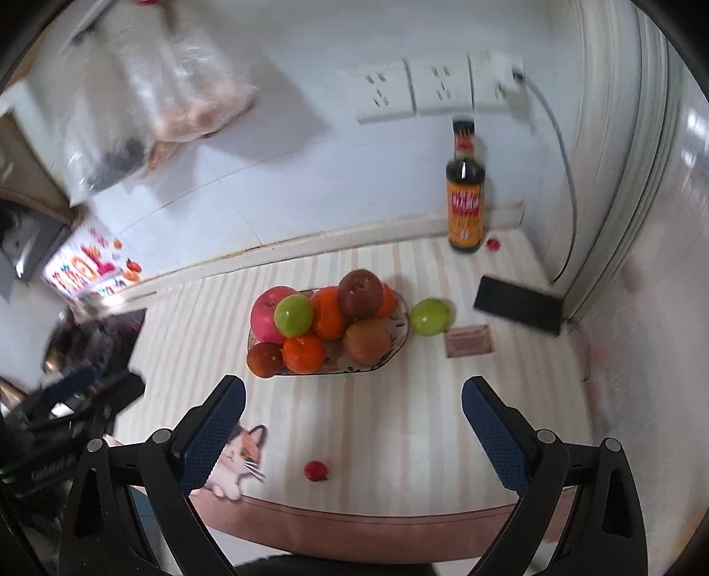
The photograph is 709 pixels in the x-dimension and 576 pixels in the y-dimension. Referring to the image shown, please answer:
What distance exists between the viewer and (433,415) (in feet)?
1.118

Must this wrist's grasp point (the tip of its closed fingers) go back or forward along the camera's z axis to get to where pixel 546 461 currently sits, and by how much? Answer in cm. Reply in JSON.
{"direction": "back", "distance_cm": 7.5}

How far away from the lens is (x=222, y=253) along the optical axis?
0.582m

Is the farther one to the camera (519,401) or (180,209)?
(180,209)

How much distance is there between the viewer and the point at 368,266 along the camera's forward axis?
512mm

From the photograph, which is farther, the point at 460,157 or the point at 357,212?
the point at 357,212

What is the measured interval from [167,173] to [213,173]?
0.333 feet

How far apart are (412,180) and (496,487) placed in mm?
484

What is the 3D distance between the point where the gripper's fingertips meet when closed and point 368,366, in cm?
25.0

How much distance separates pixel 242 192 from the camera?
1.457ft

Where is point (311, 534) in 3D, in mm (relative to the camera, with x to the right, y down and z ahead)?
(-59, 324, 278)

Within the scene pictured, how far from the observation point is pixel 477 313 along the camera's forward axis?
0.405 m

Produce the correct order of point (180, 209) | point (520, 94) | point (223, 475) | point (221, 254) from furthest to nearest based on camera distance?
point (221, 254)
point (180, 209)
point (223, 475)
point (520, 94)

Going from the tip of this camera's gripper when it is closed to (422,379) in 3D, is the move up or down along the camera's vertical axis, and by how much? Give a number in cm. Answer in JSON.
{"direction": "down", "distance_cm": 7.4}

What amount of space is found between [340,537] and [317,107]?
1.956 feet

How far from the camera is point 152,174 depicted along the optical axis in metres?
0.379

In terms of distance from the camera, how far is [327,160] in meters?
0.398

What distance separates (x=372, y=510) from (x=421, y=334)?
26.1 centimetres

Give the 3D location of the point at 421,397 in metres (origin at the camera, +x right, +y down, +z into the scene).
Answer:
(0.094, 0.132, 0.359)

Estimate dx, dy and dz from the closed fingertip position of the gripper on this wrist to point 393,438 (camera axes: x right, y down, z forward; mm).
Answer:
(53, 148, 207)

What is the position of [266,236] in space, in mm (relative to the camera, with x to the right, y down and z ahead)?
(-181, -135, 544)

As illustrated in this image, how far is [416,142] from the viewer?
36.5cm

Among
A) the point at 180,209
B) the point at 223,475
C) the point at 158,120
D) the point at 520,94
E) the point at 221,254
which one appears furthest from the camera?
the point at 221,254

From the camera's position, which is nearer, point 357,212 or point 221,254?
point 357,212

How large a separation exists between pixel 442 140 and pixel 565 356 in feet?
1.261

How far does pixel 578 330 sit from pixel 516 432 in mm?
420

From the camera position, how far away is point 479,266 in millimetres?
451
